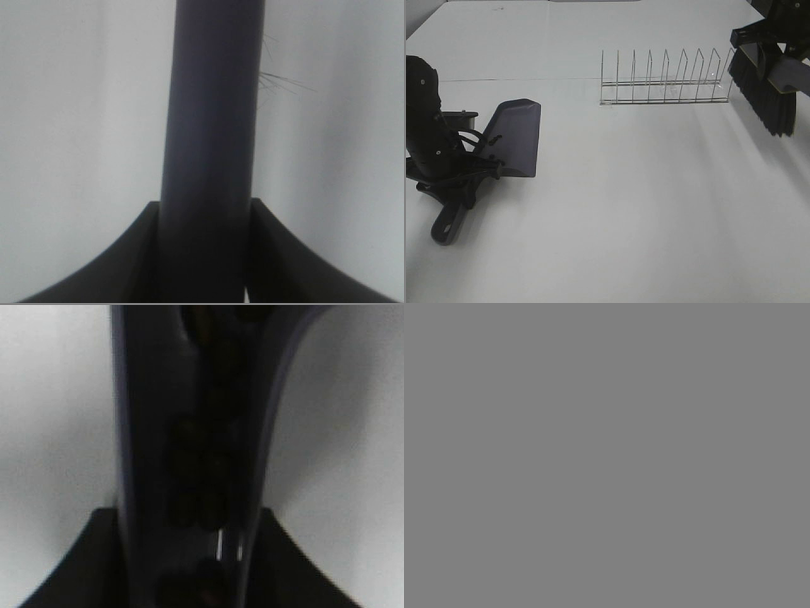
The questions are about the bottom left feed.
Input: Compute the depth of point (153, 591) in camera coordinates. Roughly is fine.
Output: around 13 centimeters
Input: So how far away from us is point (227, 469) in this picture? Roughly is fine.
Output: around 12 centimeters
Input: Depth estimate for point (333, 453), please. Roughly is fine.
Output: around 13 centimeters
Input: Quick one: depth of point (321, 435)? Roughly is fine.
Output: around 13 centimeters
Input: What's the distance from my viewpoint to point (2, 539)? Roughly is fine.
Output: around 14 centimeters
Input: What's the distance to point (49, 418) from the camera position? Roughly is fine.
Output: around 12 centimeters
